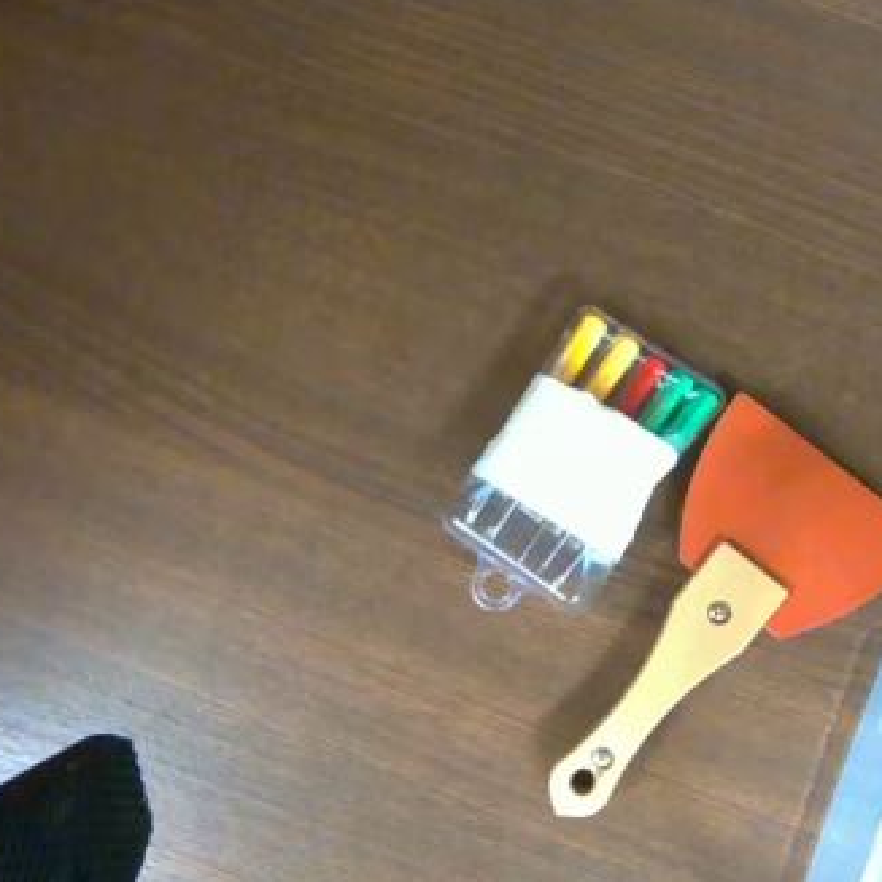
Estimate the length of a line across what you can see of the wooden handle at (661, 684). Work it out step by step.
Actual span ≈ 12.8 cm
Edge pixels: (561, 813), (754, 567)
Span in pixels = sqrt((754 - 561)^2 + (813 - 567)^2) = 313 px
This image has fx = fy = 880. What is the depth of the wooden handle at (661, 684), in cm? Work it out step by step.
Distance from the camera = focal length * actual span / span in pixels = 880 * 12.8 / 313 = 36.0 cm
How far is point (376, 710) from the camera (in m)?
0.378
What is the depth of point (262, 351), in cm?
39.1
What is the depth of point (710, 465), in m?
0.363
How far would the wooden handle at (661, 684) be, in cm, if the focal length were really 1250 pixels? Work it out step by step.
Distance from the camera = focal length * actual span / span in pixels = 1250 * 12.8 / 313 = 51.1 cm
